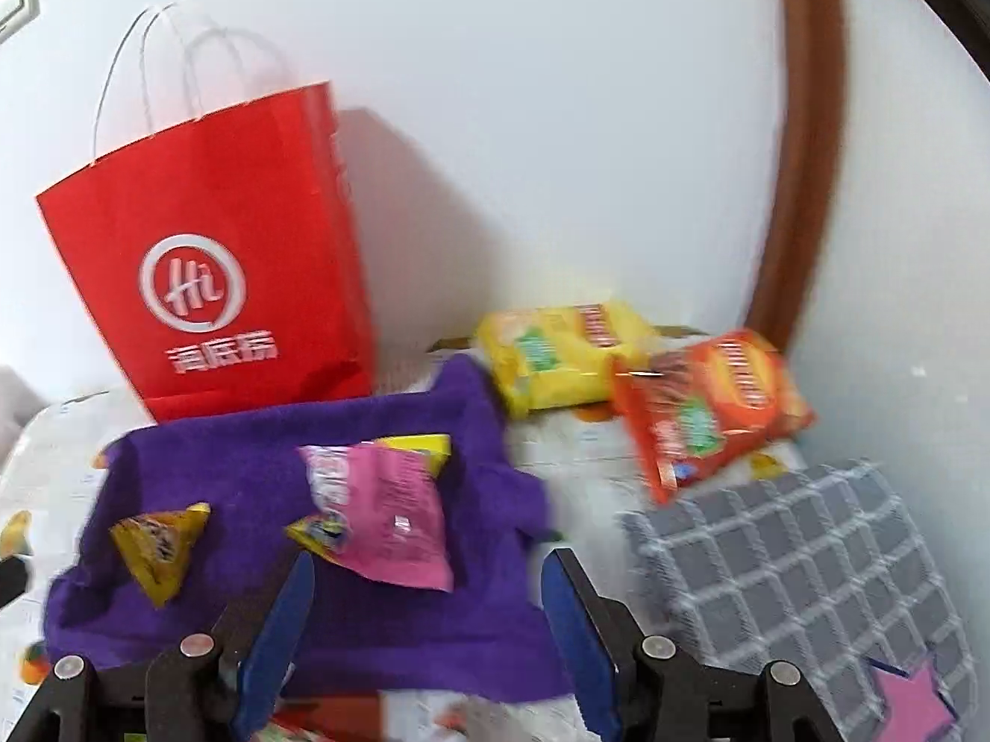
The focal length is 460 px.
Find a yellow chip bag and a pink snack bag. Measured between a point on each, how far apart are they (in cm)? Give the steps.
Yellow chip bag: pixel (155, 544), depth ≈ 27.0 cm
Pink snack bag: pixel (379, 521), depth ≈ 27.9 cm
Gap in the image plane ≈ 15.9 cm
Depth gap = 27.9 - 27.0 = 0.9 cm
Straight-line distance = √(gap in the image plane² + depth gap²) = √(15.9² + 0.9²) = 15.9 cm
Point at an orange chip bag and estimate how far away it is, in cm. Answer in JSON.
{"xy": [706, 403], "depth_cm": 30.8}
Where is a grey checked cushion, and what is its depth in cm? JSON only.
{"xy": [814, 568], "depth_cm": 22.8}
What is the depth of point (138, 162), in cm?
21.8
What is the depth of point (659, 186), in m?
0.369
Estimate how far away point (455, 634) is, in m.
0.252
